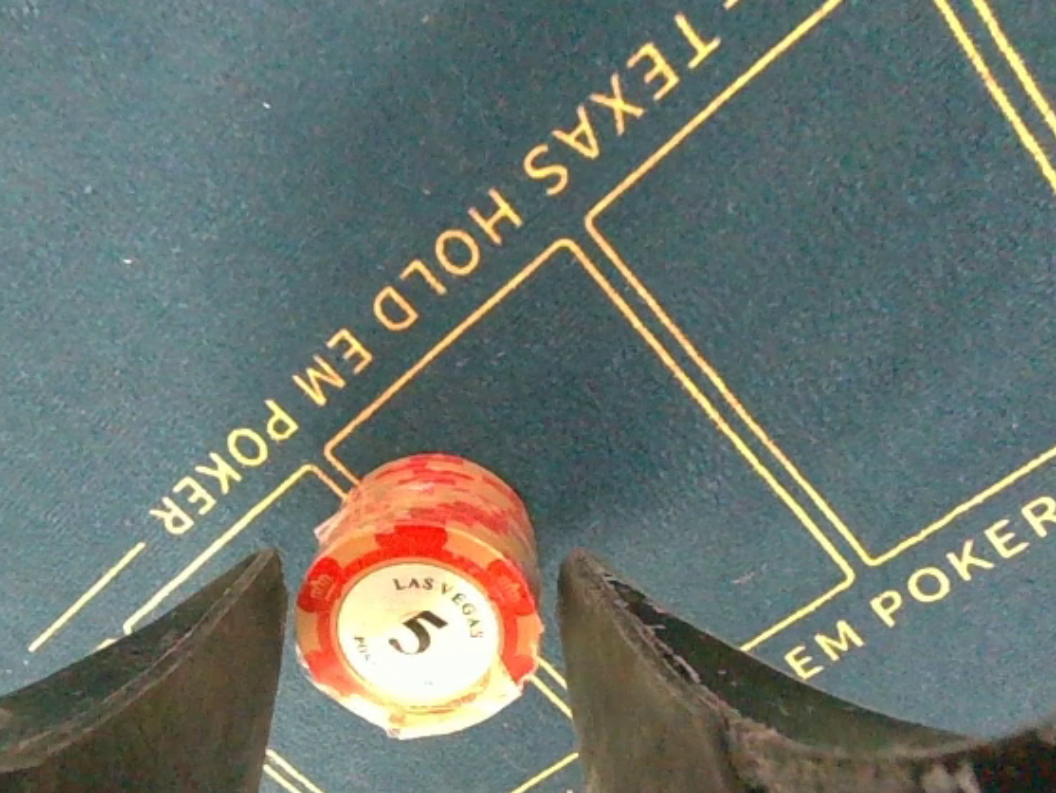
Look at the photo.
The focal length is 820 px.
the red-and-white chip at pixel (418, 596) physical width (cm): 3.8
